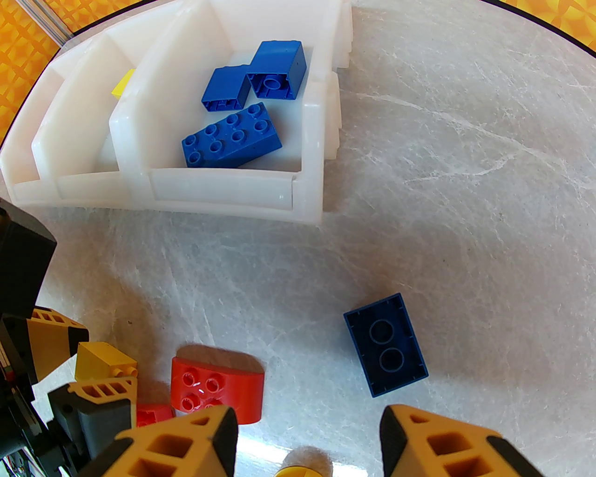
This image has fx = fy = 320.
Compute the lateral displacement of the dark blue brick seen at (276, 70) from the center of the fingertips. [meters] Answer in a sentence.
It comes to 0.020 m left.
Compute the lateral displacement of the yellow lego seen at (100, 360) from the center of the fingertips. [meters] Answer in a sentence.
It comes to 0.133 m left.
From the gripper's perspective, how far above or below its aim is the dark blue brick seen at (276, 70)? [meters] Tell me briefly.
0.113 m up relative to the gripper axis.
depth of the dark blue brick seen at (276, 70)
[meters] Tell me briefly.
0.186 m or so.
